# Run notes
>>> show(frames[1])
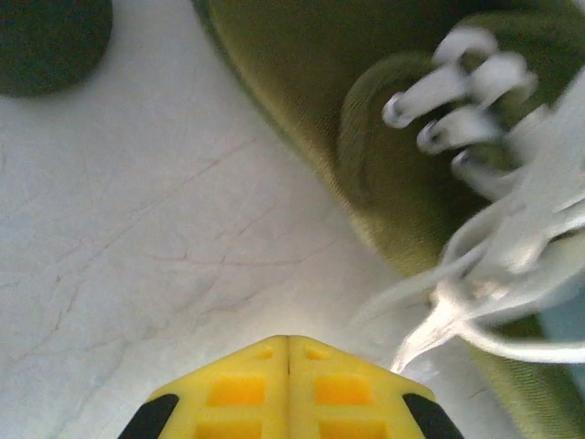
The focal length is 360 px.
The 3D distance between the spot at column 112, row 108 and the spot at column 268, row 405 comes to 5.0 in.
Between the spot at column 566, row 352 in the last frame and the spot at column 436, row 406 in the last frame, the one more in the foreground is the spot at column 436, row 406 in the last frame.
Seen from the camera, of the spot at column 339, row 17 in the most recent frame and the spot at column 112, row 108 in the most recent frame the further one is the spot at column 112, row 108 in the most recent frame.
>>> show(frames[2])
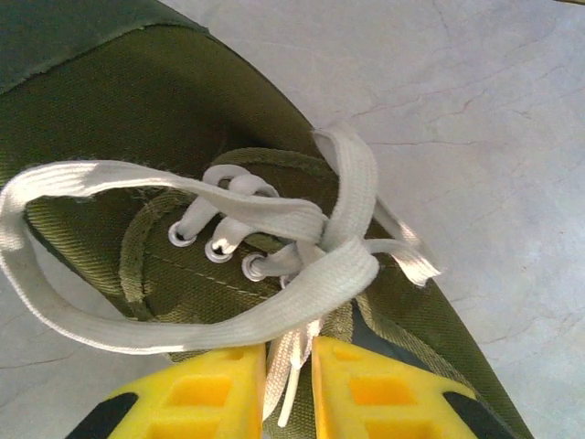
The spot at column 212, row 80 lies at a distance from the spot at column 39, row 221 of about 2.9 in.
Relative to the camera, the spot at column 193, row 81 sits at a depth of 5.0 in.
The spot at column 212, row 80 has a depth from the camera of 5.1 in.
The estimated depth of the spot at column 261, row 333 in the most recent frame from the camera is 3.1 in.
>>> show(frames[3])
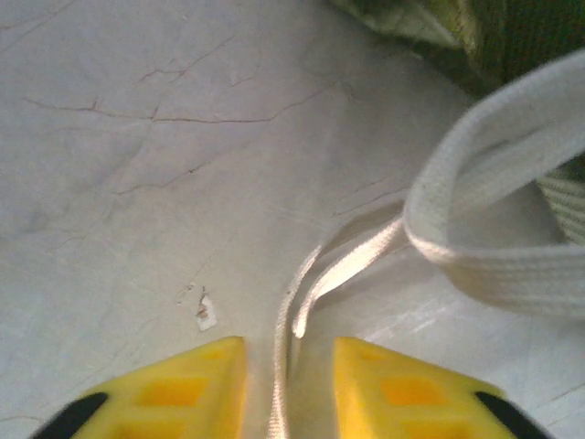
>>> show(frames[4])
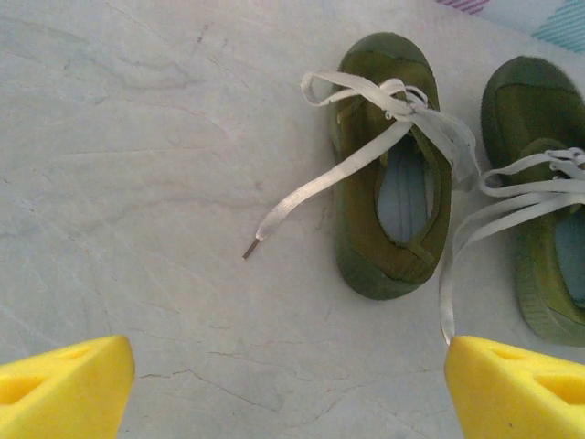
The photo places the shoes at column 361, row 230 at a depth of 9.7 in.
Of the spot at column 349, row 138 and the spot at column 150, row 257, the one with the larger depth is the spot at column 349, row 138.
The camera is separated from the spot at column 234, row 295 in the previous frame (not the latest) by 3.8 in.
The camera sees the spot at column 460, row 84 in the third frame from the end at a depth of 9.0 in.
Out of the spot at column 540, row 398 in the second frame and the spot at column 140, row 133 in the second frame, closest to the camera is the spot at column 140, row 133 in the second frame.
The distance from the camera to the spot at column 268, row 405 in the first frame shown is 2.4 in.
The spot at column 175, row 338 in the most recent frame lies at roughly 8.9 in from the camera.
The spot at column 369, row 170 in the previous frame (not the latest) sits 4.0 in from the camera.
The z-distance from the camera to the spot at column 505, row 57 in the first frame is 3.3 in.
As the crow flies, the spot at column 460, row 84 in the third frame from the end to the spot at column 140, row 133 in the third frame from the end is 7.9 in.
